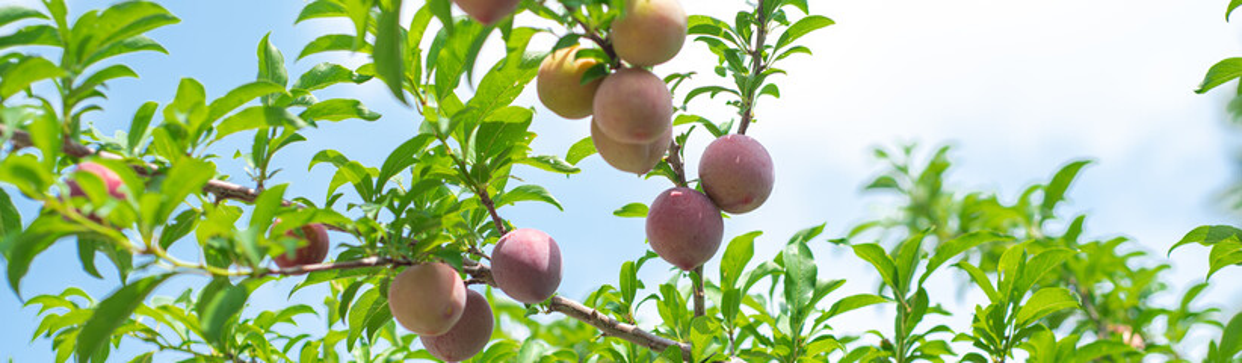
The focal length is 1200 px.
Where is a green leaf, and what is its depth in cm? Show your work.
Position in the image: (257, 120)
Edges: (216, 127), (301, 118)
Span in pixels = sqrt((301 - 216)^2 + (127 - 118)^2) = 85 px
True span ≈ 5.4 cm
Distance from the camera = focal length * true span / span in pixels = 1200 * 5.4 / 85 = 76.2 cm
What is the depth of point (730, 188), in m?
0.816
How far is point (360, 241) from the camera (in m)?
0.793
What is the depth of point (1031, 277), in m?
0.967
